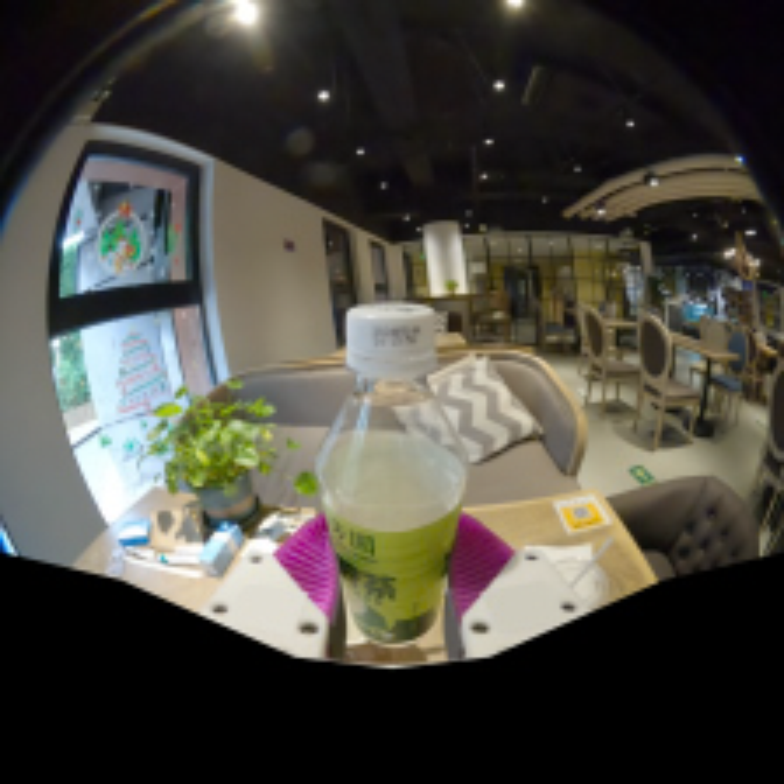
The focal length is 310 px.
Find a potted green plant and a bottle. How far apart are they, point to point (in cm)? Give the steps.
Potted green plant: at (211, 449), depth ~ 46.7 cm
Bottle: at (393, 470), depth ~ 8.5 cm
Gap in the image plane ~ 33.4 cm
Depth gap = 46.7 - 8.5 = 38.2 cm
Distance = sqrt(gap in the image plane**2 + depth gap**2) = sqrt(33.4**2 + 38.2**2) = 50.7 cm
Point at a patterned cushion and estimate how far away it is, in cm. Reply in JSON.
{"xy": [470, 397], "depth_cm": 120.1}
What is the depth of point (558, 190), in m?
3.76
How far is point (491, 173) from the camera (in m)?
3.45
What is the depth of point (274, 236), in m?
2.33
